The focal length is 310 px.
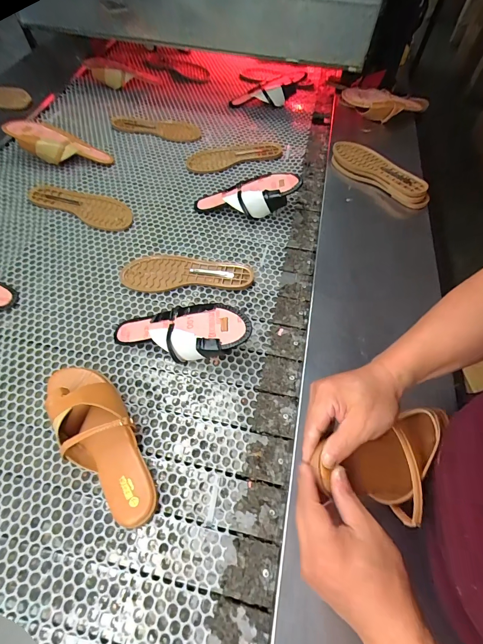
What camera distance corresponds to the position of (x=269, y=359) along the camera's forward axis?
537mm

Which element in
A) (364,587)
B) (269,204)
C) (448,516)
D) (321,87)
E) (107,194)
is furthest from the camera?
(321,87)

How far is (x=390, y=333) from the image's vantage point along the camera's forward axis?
1.777 feet

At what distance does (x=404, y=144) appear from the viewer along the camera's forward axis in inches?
36.76

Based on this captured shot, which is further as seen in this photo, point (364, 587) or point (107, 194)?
point (107, 194)

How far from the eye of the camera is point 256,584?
1.248 ft

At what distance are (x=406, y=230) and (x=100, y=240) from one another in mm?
671

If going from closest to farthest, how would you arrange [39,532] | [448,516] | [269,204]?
[448,516], [39,532], [269,204]

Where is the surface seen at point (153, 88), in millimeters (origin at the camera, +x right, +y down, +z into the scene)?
(-299, -791, 1044)

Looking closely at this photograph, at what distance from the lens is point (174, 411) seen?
49.0 centimetres

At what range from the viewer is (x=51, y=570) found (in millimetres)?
384

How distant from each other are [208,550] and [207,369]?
24.9cm

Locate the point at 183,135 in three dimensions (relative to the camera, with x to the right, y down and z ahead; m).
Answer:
(-0.168, -0.542, 0.895)

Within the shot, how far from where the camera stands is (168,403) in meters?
0.496

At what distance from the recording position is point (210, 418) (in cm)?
48.5

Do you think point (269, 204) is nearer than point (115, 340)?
No

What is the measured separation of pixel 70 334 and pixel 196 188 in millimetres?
467

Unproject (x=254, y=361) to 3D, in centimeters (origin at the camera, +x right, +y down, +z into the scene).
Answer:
(2.2, 6.9, 53.3)

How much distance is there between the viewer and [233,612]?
1.207 ft

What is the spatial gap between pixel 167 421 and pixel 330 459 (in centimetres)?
27.0

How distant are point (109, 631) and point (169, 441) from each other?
0.214m

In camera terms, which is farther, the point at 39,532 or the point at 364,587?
the point at 39,532

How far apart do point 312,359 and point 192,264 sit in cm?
30.9
